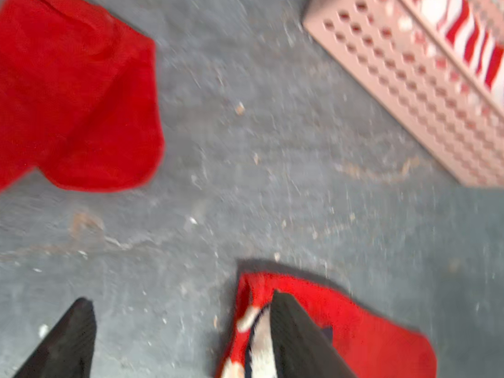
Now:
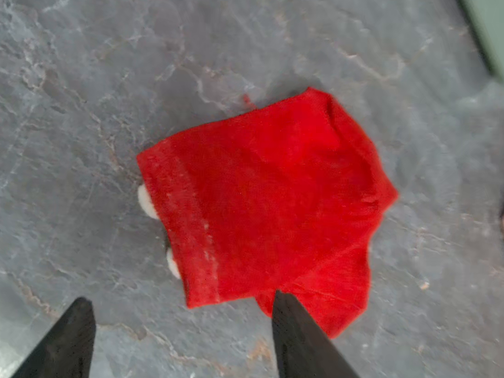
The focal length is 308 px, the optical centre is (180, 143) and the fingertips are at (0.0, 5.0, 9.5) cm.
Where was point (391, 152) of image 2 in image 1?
[156, 11]
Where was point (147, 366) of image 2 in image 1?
out of view
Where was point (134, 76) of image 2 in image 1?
out of view
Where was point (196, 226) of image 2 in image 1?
out of view
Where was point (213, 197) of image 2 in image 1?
out of view
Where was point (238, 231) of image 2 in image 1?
out of view
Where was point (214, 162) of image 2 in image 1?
out of view
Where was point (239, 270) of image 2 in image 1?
out of view
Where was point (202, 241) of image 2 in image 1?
out of view
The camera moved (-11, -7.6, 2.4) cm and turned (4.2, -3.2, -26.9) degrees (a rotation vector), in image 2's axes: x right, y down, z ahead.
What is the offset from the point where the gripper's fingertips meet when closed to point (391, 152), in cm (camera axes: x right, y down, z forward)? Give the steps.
Match in image 1: (156, 11)
Lens distortion: small
Corrected for the turn = (156, 11) rotated by (-4.2, 3.2, 26.9) degrees = (229, 43)
Shift in x = 229 - 391 = -162 px
Pixels from centre = 229 - 180 = 49 px
Depth = (focal length * move right - pixels from centre * move ahead) / shift = (308 * (-11) - 49 * 2.4) / (-162) = (-3388 - 117.6) / (-162) = -3505.6 / (-162) = 21.6 cm
Right of the camera = (x - centre x) * depth / focal length = (391 - 180) * 21.6 / 308 = 14.8 cm
Down from the camera = (y - centre y) * depth / focal length = (152 - 143) * 21.6 / 308 = 0.6 cm
Offset = (right, down, depth) - fingertips = (14.8, 0.6, 21.6) - (0.0, 5.0, 9.5) = (14.8, -4.4, 12.1) cm
Is that point where the fingertips would close? no
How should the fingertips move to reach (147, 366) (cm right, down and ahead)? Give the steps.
Match in image 1: out of view, so can't triangulate
Depth by eye ≈ 14.1 cm
Right of the camera ≈ -1.5 cm
Down from the camera ≈ 9.6 cm
Offset = (right, down, depth) - fingertips = (-1.5, 9.6, 14.1) - (0.0, 5.0, 9.5) = (-1.5, 4.6, 4.6) cm
Is that point where the fingertips would close? no
